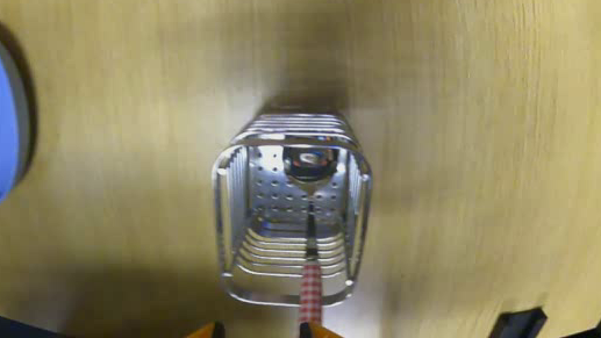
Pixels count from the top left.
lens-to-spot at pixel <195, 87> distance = 261 millimeters.
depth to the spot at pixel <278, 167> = 255 millimeters.
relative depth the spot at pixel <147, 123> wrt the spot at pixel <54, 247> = -59 millimeters.
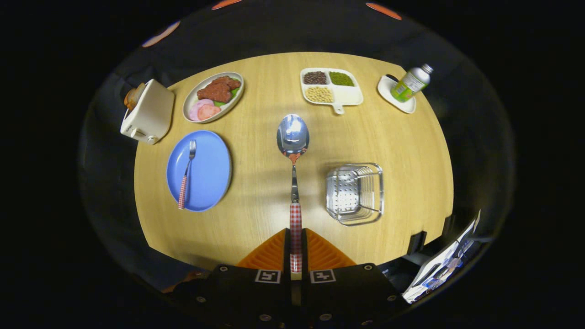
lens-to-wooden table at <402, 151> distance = 301 millimeters.
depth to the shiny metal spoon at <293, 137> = 169 millimeters.
